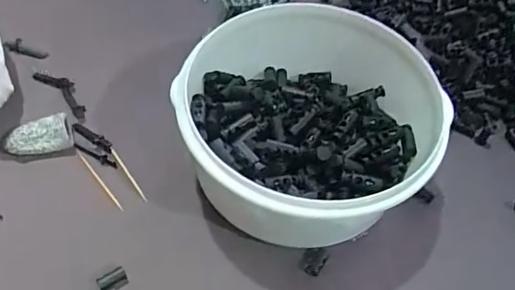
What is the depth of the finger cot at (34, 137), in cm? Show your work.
Edge pixels: (2, 148), (71, 128)
Physical size ≈ 5.2 cm
Size in pixels = √((71 − 2)² + (148 − 128)²) = 72 px
Focal length ≈ 490 px
Distance = focal length × physical size ÷ size in pixels = 490 × 5.2 ÷ 72 = 35.4 cm
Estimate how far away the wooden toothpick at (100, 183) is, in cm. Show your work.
Edge pixels: (77, 150), (122, 210)
Physical size ≈ 5.3 cm
Size in pixels = √((122 − 77)² + (210 − 150)²) = 75 px
Distance = focal length × physical size ÷ size in pixels = 490 × 5.3 ÷ 75 = 34.6 cm
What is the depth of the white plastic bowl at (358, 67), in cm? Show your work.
Edge pixels: (173, 111), (454, 111)
Physical size ≈ 18.7 cm
Size in pixels = 454 − 173 = 281 px
Distance = focal length × physical size ÷ size in pixels = 490 × 18.7 ÷ 281 = 32.6 cm
